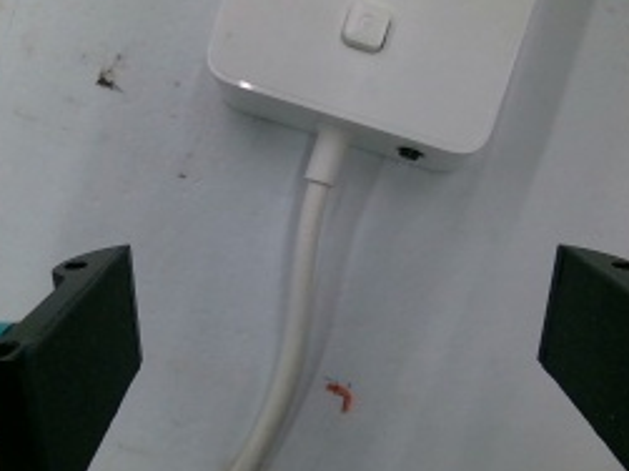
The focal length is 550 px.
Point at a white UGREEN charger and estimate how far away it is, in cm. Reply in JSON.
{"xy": [372, 51], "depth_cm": 15.4}
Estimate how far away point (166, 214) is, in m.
0.189
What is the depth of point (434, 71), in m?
0.154
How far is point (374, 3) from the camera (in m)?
0.154
